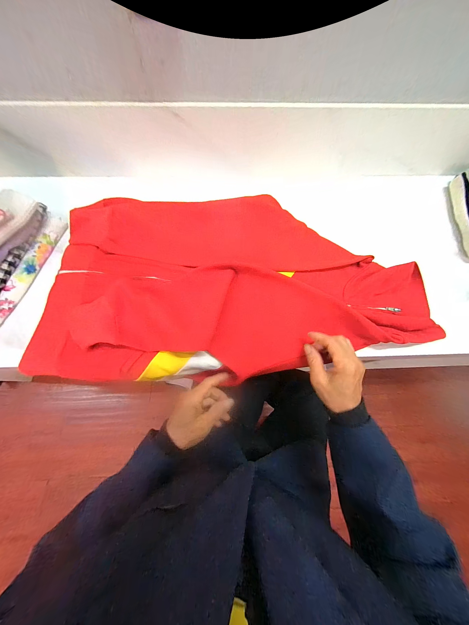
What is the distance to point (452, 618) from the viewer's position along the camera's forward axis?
0.19 m

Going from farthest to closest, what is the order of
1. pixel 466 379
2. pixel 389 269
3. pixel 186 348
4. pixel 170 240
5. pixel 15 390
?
pixel 466 379 → pixel 15 390 → pixel 170 240 → pixel 389 269 → pixel 186 348

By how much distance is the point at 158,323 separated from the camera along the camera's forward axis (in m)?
0.35

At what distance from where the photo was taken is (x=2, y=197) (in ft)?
1.19

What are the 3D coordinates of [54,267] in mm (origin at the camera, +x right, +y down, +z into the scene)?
(-392, -98, 429)

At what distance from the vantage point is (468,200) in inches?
17.64

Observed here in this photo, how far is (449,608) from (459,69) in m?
0.89

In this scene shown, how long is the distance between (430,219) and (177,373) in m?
0.72

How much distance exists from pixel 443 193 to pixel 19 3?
89.8 centimetres

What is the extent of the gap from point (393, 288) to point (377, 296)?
0.03 m

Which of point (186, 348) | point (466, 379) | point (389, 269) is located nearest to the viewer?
point (186, 348)

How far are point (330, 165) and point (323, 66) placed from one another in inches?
9.09

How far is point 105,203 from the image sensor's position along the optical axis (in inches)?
17.68

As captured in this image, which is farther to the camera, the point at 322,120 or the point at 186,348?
the point at 322,120

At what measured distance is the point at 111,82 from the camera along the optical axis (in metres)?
0.37

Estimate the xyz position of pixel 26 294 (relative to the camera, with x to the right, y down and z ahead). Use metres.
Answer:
(-0.412, -0.036, 0.391)

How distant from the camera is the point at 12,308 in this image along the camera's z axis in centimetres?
37.6

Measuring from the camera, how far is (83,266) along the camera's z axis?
0.40 m

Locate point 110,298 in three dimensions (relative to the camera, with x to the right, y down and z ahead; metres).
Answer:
(-0.225, -0.026, 0.357)

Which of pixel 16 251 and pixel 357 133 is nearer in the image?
pixel 16 251

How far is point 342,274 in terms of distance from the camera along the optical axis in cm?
41.2

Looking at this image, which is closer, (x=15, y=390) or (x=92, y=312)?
(x=92, y=312)

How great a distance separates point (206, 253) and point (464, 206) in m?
0.60
